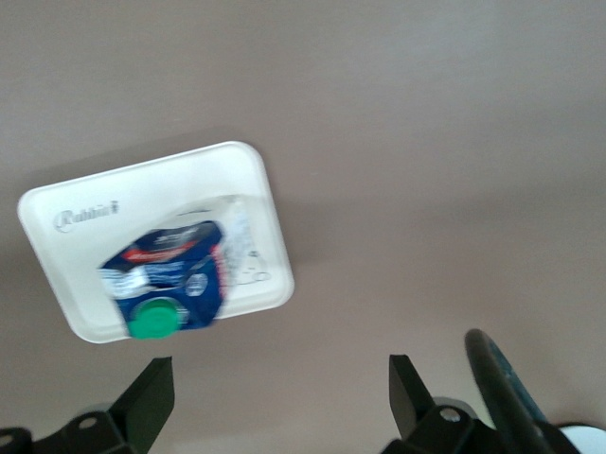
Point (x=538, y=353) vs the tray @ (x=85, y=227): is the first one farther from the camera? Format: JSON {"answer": true}
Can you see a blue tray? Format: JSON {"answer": false}
